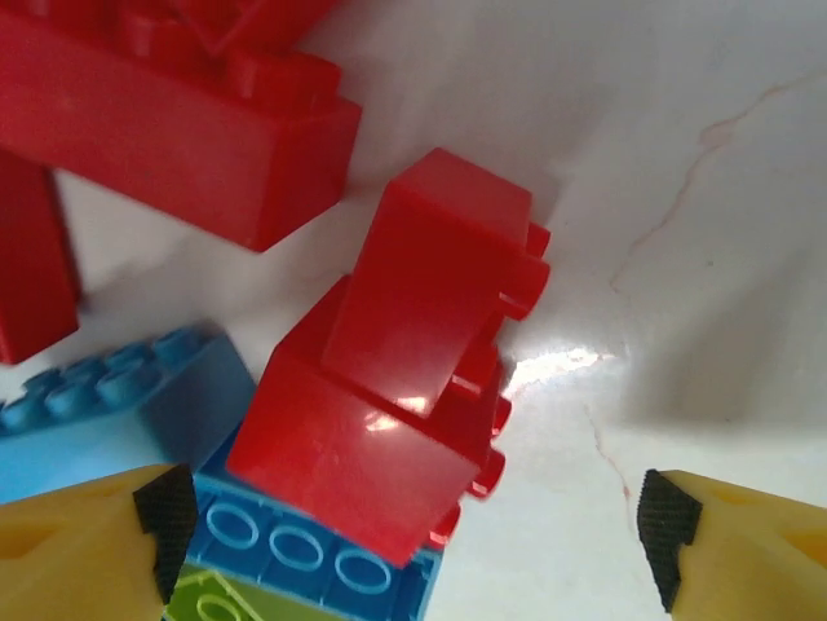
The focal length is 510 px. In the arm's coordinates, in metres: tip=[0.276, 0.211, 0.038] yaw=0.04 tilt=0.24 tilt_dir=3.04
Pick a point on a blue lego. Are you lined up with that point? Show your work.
Blue lego: pixel (159, 401)
Spot straight below the gripper: (418, 492)
Error right in the picture ≈ -0.052 m
Error up in the picture ≈ 0.013 m
Picture right, in the arm's axes = (cos(yaw), sin(yaw)) = (cos(0.04), sin(0.04)) = (0.999, 0.040)
Picture up, in the arm's axes = (-sin(yaw), cos(yaw)) = (-0.040, 0.999)
Move = error right × picture right + error up × picture up = -0.052 × (0.999, 0.040) + 0.013 × (-0.040, 0.999) = (-0.052, 0.011) m
Target = tip + move = (0.276, 0.211) + (-0.052, 0.011) = (0.224, 0.222) m
Distance to move = √((-0.052)² + 0.011²) = 0.053 m
Lined up (within 0.02 m)? 0.053 ≥ 0.02, so no
